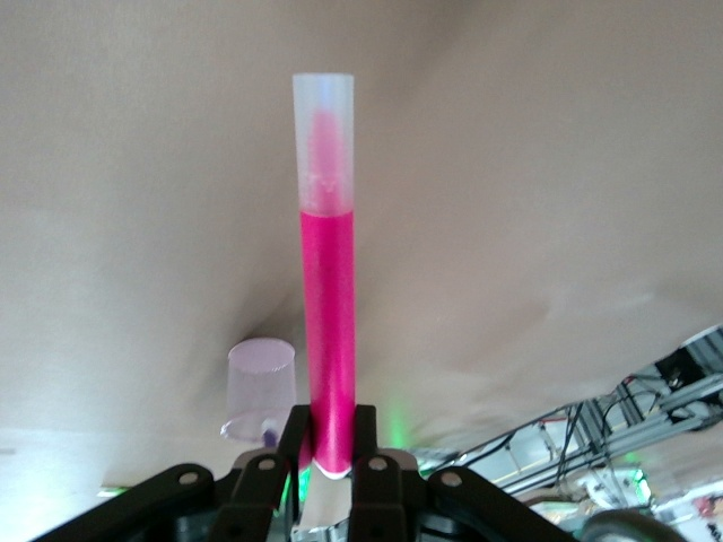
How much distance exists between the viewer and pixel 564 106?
0.34 meters

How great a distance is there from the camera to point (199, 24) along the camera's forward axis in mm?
257

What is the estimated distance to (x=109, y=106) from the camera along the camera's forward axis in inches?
11.31

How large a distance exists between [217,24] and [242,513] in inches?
10.50

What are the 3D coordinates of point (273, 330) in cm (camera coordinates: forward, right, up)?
(51.6, -10.7, -6.8)

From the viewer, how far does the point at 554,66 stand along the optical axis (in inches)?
12.10

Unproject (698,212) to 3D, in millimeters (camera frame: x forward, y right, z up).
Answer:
(455, 351, 63)

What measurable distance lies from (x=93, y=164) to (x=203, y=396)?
0.40 metres

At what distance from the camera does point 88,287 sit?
417 millimetres

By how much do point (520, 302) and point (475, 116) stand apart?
28.4cm

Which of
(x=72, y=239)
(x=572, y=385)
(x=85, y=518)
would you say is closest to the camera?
(x=85, y=518)

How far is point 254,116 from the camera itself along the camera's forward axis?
307 mm

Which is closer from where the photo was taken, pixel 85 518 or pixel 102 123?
pixel 85 518

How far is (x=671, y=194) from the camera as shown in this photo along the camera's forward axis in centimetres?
42.7

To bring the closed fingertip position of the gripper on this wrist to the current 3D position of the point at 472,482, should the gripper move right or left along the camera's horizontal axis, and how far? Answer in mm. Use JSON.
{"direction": "right", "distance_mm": 38}

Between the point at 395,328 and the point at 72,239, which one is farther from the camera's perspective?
the point at 395,328

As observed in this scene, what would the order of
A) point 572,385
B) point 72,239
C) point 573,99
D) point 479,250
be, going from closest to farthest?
point 573,99 < point 72,239 < point 479,250 < point 572,385

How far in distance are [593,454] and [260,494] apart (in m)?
1.63

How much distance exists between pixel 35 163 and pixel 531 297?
0.51 m

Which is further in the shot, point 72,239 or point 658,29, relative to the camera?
point 72,239

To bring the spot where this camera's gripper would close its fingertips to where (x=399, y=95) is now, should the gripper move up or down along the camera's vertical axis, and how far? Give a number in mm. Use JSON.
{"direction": "up", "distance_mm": 186}

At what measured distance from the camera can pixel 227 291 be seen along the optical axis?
450 mm

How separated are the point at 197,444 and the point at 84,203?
543 millimetres

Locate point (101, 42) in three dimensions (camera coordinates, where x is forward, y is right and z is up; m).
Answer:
(0.257, -0.156, 0.137)

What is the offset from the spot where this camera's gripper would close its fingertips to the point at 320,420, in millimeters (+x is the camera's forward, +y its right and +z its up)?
(-24, -3, 12)

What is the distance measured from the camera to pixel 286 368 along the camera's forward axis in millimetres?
530

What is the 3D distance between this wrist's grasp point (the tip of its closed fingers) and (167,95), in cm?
24.6
